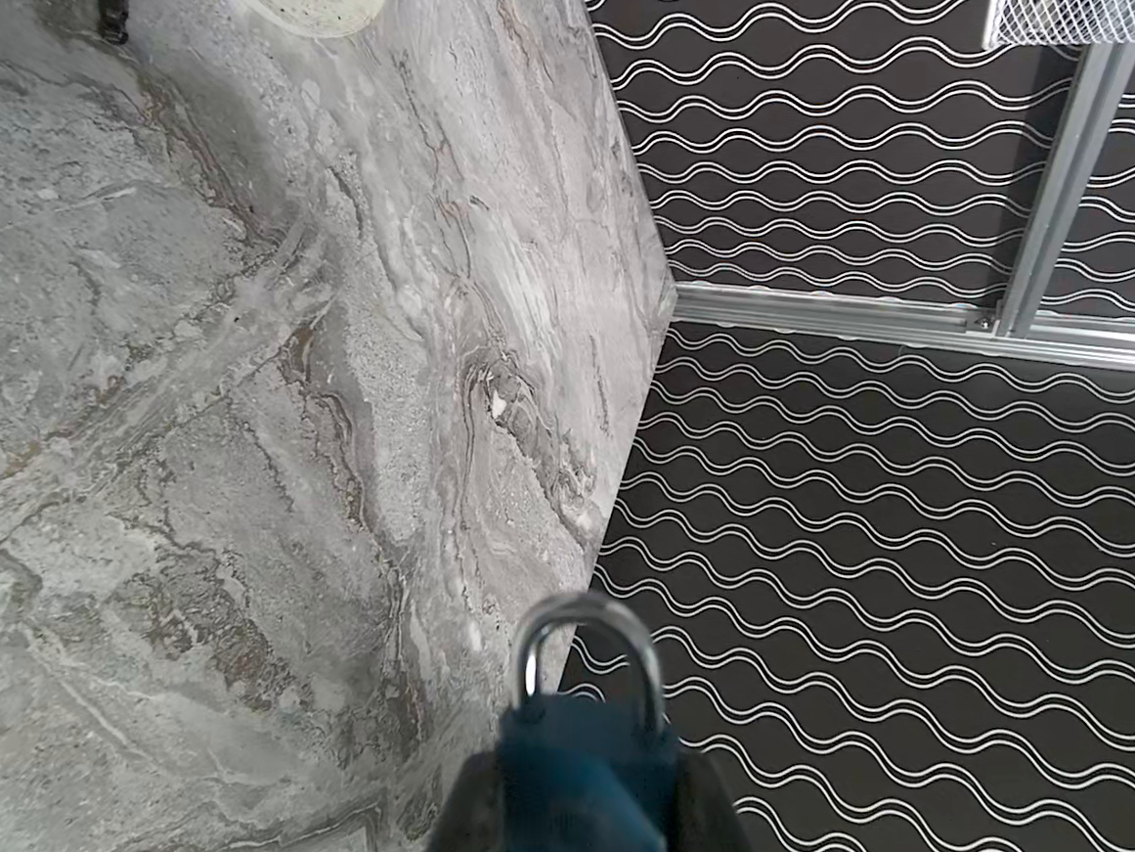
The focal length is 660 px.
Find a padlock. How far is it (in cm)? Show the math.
Location: (588, 757)
Edge pixels: (499, 762), (675, 773)
Size in the image = √((675 - 499)² + (773 - 762)²) = 176 px
Physical size ≈ 2.3 cm
Distance = focal length · physical size / size in the image = 660 · 2.3 / 176 = 8.6 cm
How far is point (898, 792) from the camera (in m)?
0.59
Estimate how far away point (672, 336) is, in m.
0.93
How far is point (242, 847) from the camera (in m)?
0.35
